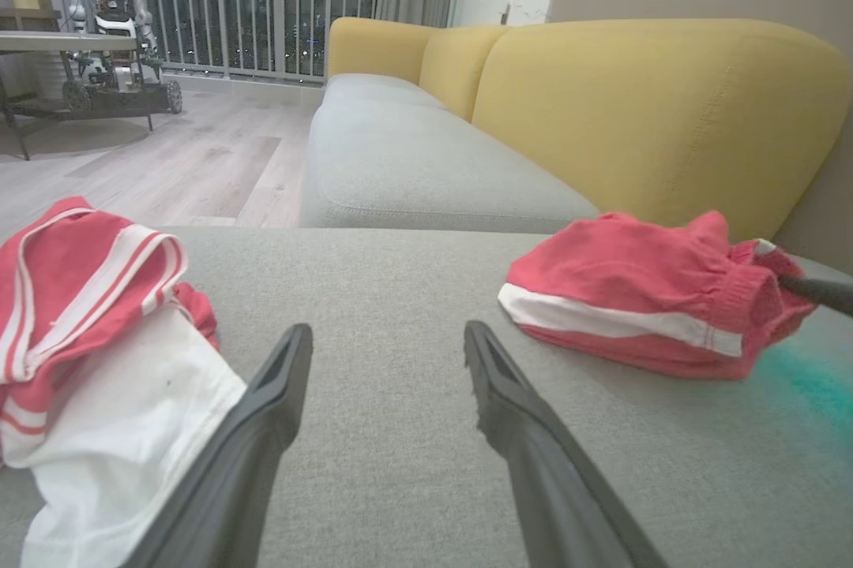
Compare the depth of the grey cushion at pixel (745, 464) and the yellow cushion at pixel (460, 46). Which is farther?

The yellow cushion.

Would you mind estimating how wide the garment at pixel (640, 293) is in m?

0.099 meters.

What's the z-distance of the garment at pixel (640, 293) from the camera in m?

0.248 meters.

